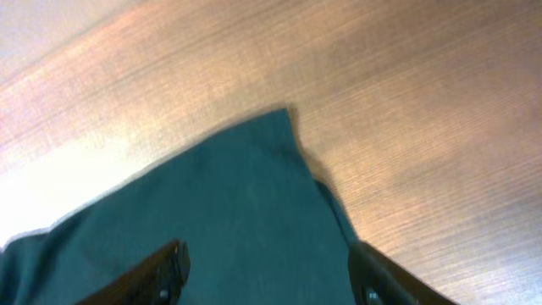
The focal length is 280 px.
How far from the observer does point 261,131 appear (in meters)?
0.268

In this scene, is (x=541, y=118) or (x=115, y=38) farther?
(x=115, y=38)

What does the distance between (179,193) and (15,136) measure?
25.3 centimetres

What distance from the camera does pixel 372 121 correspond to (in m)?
0.246

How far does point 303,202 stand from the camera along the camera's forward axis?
9.57 inches

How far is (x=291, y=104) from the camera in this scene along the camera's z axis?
0.879 feet

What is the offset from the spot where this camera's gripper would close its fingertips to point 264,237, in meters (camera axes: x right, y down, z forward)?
(-0.003, 0.041, 0.149)

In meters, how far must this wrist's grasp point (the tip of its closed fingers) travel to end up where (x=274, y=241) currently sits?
0.153

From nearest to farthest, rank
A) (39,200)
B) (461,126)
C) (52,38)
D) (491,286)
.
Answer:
(491,286) < (461,126) < (39,200) < (52,38)

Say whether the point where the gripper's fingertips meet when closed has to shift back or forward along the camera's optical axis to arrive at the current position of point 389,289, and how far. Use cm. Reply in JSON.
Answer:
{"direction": "back", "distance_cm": 2.8}

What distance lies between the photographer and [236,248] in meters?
0.247

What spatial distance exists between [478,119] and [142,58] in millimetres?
350

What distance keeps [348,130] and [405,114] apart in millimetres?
50

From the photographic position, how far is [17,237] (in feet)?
1.011

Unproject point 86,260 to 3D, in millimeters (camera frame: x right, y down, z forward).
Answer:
(-187, 112, 279)

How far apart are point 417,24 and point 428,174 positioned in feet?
0.469

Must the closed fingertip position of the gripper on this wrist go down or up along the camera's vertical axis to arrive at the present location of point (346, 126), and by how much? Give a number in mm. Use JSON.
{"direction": "up", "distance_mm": 58}

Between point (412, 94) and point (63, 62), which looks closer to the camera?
point (412, 94)

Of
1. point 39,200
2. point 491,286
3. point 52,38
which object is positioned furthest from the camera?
point 52,38

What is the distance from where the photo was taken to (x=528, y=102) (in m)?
0.220

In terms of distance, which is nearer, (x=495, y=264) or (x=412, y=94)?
(x=495, y=264)

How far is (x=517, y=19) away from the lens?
0.779 feet

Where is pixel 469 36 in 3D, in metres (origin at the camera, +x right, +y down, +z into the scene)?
(0.180, -0.104, 0.244)

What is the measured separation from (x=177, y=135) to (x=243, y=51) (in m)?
0.114

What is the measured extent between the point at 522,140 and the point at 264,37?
24.6cm

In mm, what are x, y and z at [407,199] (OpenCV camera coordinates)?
(114, 39, 224)

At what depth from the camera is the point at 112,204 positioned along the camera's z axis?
0.287 meters
